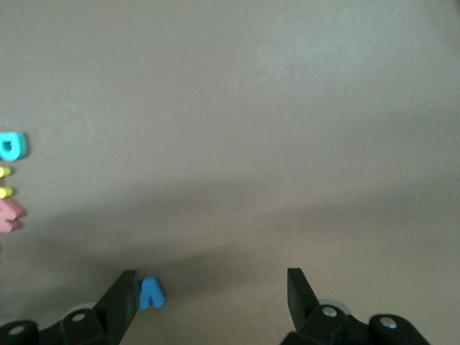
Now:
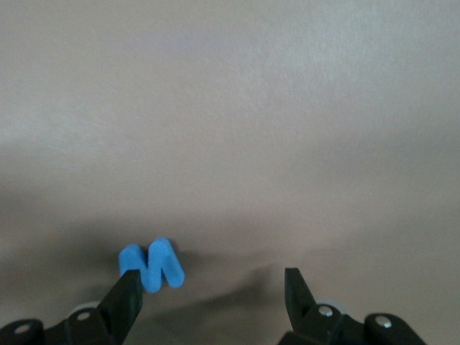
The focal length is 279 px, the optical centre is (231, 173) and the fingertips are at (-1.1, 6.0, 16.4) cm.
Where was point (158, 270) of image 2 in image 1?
[148, 297]
